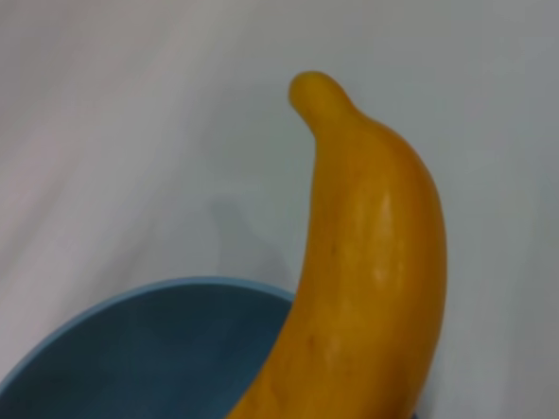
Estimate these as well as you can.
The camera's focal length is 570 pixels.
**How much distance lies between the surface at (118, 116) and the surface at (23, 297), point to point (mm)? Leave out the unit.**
118

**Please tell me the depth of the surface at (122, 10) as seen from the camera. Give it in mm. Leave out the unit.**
399

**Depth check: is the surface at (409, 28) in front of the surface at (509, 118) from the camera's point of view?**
no

